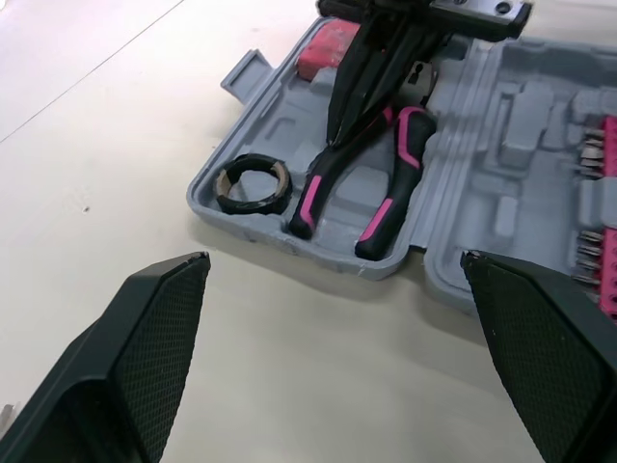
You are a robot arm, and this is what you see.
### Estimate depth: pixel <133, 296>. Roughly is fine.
0.07 m

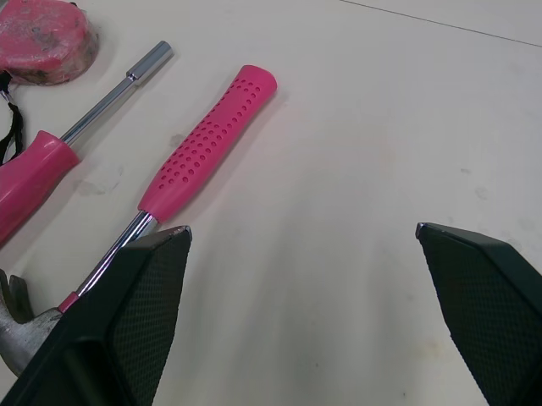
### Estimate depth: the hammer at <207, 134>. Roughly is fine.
0.17 m

